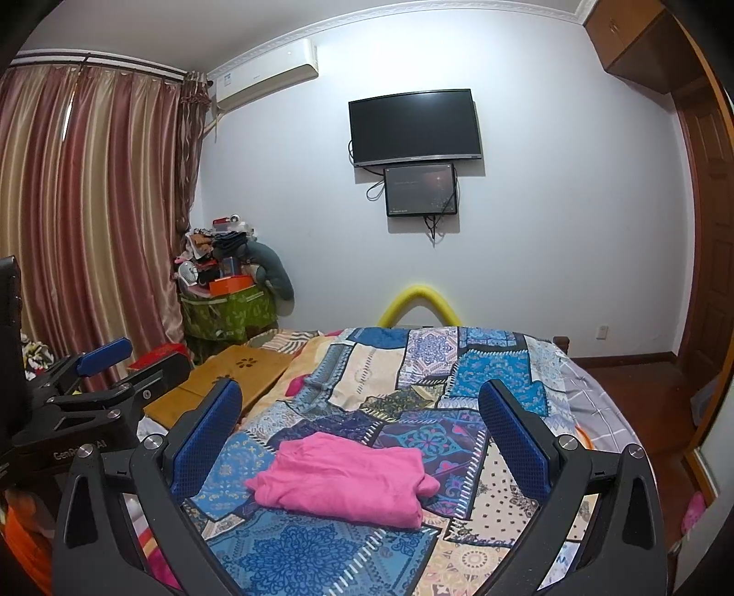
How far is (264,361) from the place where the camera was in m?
0.984

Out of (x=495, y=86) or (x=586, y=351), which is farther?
(x=586, y=351)

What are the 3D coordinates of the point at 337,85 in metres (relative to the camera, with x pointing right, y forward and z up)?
(-0.135, 1.442, 1.422)

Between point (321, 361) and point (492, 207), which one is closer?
point (321, 361)

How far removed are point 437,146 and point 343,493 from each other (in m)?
1.580

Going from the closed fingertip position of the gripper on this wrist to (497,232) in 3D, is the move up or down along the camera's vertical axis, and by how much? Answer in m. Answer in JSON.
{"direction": "up", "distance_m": 0.439}

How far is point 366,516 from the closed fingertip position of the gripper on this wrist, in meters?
0.256

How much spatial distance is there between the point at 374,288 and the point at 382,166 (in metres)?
0.747

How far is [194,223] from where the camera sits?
1957 mm

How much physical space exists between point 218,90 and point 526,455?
254.5 cm

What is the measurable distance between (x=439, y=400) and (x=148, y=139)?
2297mm

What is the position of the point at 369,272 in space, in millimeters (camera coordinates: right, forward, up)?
(67, 1737, 193)

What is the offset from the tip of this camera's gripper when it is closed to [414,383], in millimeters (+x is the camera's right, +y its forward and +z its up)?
(151, 621, -181)

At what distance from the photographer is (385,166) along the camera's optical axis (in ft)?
4.890

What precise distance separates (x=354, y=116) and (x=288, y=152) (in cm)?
52.6

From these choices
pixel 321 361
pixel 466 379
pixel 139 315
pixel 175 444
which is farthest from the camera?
pixel 139 315

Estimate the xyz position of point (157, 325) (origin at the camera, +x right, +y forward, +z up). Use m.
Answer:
(-1.302, 1.502, -0.138)

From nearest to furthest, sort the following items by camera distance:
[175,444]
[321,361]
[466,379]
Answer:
[175,444] → [466,379] → [321,361]

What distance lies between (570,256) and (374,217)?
1219 millimetres

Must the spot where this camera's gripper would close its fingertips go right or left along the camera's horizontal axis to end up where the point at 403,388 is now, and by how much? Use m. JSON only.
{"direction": "right", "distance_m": 0.120}

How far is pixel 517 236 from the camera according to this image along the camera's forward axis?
140.0 cm

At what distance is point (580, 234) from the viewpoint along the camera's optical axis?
4.122ft

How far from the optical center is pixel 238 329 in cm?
161.0

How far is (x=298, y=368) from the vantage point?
868mm

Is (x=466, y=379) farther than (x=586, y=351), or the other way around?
(x=586, y=351)

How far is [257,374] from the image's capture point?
2.948ft

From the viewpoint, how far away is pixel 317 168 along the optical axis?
1.651m
